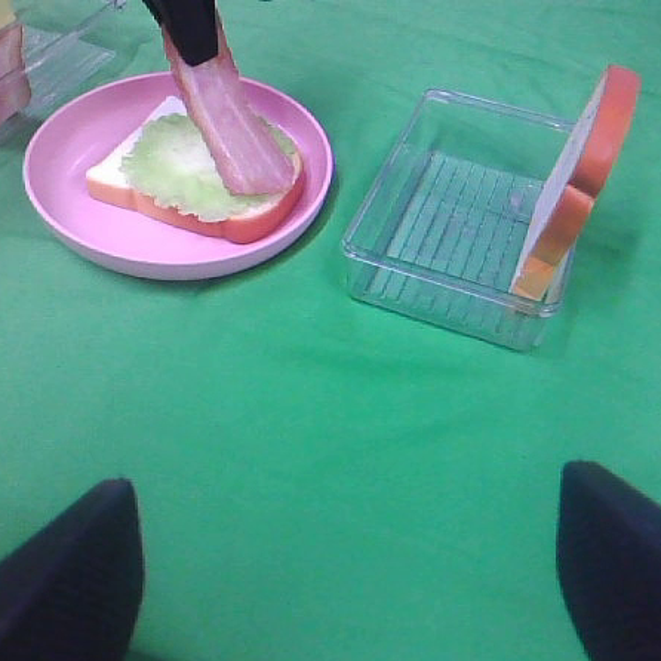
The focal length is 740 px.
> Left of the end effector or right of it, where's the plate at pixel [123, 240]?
Left.
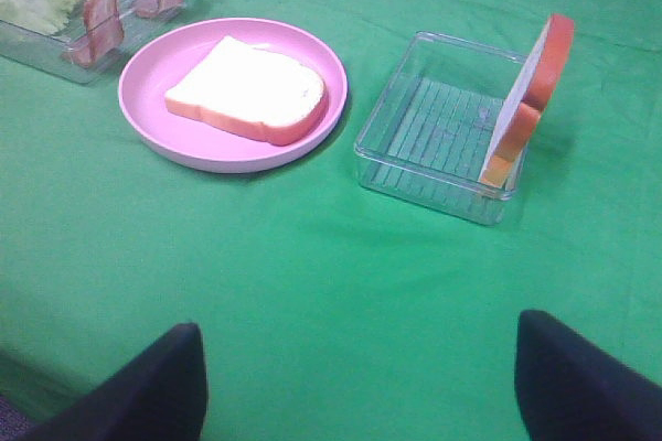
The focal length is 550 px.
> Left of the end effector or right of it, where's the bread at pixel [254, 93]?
Left.
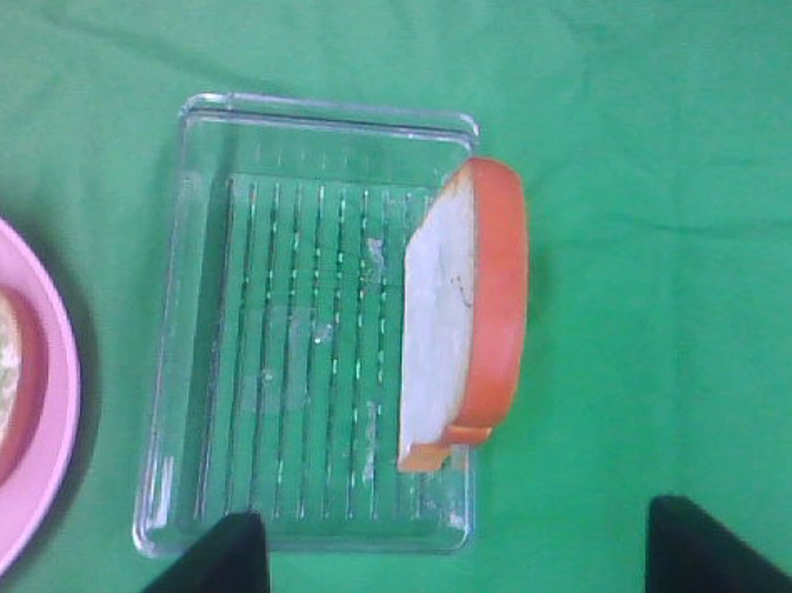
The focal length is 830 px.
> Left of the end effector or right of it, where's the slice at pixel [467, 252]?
Right.
